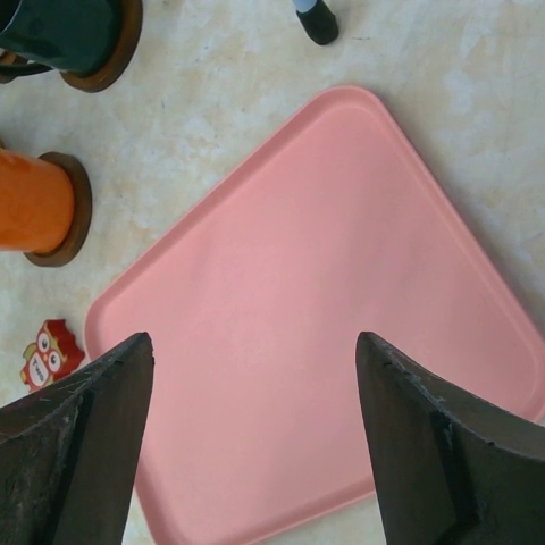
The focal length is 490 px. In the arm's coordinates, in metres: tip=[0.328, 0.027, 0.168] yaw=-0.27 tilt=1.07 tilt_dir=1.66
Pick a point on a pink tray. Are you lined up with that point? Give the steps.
Pink tray: pixel (321, 252)
Going straight down, the gripper lands at: (407, 333)
Error right in the image ≈ -0.052 m
Error up in the image ≈ 0.050 m
Image right, in the arm's axes = (cos(yaw), sin(yaw)) = (cos(-0.27), sin(-0.27)) = (0.964, -0.267)
Image up, in the arm's axes = (-sin(yaw), cos(yaw)) = (0.267, 0.964)
Move = error right * image right + error up * image up = -0.052 * (0.964, -0.267) + 0.050 * (0.267, 0.964) = (-0.037, 0.062) m
Target = tip + move = (0.328, 0.027) + (-0.037, 0.062) = (0.291, 0.089) m
Length of the move = sqrt((-0.037)^2 + 0.062^2) = 0.072 m
Lined up (within 0.02 m)? 0.072 >= 0.02, so no
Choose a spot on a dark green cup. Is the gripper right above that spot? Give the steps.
Dark green cup: pixel (60, 33)
Going straight down, the gripper lands at: (407, 333)
Error right in the image ≈ -0.246 m
Error up in the image ≈ 0.231 m
Image right, in the arm's axes = (cos(yaw), sin(yaw)) = (cos(-0.27), sin(-0.27)) = (0.964, -0.267)
Image up, in the arm's axes = (-sin(yaw), cos(yaw)) = (0.267, 0.964)
Move = error right * image right + error up * image up = -0.246 * (0.964, -0.267) + 0.231 * (0.267, 0.964) = (-0.175, 0.288) m
Target = tip + move = (0.328, 0.027) + (-0.175, 0.288) = (0.153, 0.315) m
Length of the move = sqrt((-0.175)^2 + 0.288^2) = 0.337 m
Lined up (within 0.02 m)? 0.337 >= 0.02, so no
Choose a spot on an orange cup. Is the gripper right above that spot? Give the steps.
Orange cup: pixel (3, 204)
Going straight down, the gripper lands at: (407, 333)
Error right in the image ≈ -0.292 m
Error up in the image ≈ 0.098 m
Image right, in the arm's axes = (cos(yaw), sin(yaw)) = (cos(-0.27), sin(-0.27)) = (0.964, -0.267)
Image up, in the arm's axes = (-sin(yaw), cos(yaw)) = (0.267, 0.964)
Move = error right * image right + error up * image up = -0.292 * (0.964, -0.267) + 0.098 * (0.267, 0.964) = (-0.255, 0.172) m
Target = tip + move = (0.328, 0.027) + (-0.255, 0.172) = (0.073, 0.199) m
Length of the move = sqrt((-0.255)^2 + 0.172^2) = 0.308 m
Lined up (within 0.02 m)? 0.308 >= 0.02, so no
